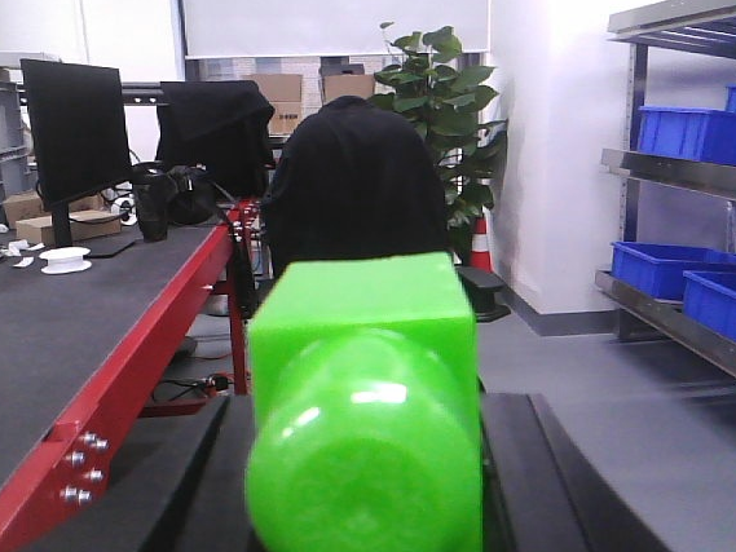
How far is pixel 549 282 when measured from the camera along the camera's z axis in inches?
109.37

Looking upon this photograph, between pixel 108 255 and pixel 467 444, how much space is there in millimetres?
1638

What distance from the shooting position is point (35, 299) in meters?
1.275

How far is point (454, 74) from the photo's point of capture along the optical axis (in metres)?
2.980

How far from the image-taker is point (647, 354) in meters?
2.640

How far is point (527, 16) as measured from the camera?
2.764 m

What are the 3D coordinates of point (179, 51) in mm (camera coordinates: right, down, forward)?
(-918, -1096, 3096)

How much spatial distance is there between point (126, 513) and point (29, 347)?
1085 millimetres

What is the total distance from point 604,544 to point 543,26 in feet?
9.275

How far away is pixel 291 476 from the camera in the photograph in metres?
0.077

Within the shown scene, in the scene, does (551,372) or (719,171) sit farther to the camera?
(551,372)

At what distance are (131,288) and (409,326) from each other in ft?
4.354

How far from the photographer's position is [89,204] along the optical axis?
192.4cm

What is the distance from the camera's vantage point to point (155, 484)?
0.086 m

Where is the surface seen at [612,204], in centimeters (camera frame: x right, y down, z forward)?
(102.8, -30.0, 270.2)

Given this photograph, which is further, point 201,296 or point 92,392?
point 201,296

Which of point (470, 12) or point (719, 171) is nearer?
point (719, 171)

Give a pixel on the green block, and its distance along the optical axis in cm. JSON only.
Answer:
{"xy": [356, 321], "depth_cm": 9.0}
